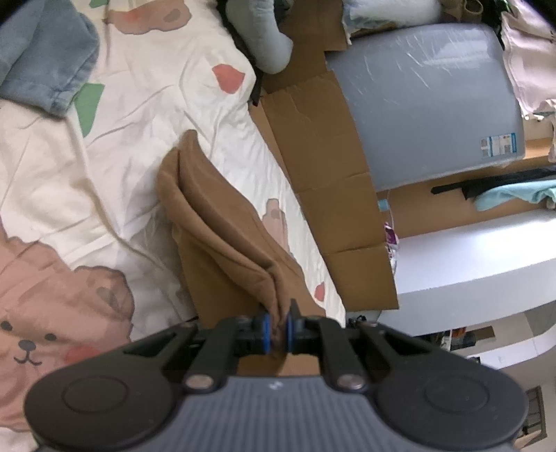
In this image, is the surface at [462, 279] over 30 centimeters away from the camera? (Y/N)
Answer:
Y
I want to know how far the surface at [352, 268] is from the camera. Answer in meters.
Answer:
About 0.752 meters from the camera.
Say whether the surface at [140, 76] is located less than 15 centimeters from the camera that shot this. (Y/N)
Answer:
N
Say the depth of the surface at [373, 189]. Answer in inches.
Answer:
The camera is 25.7 inches from the surface at [373, 189].
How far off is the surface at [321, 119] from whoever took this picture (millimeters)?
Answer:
About 609 millimeters from the camera.
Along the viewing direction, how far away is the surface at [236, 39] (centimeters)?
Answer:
35.8 centimeters from the camera.
